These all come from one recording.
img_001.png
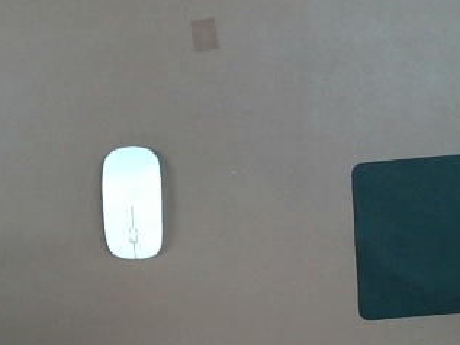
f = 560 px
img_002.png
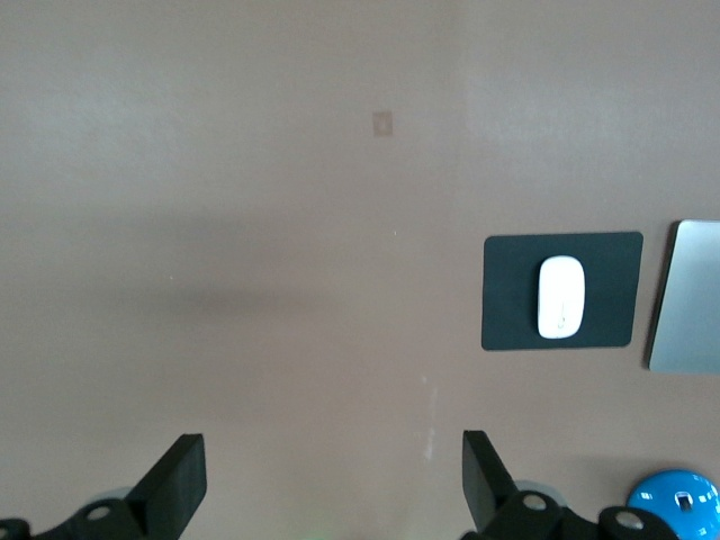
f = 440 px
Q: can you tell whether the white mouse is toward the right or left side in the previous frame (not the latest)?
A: left
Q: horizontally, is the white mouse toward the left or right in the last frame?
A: right
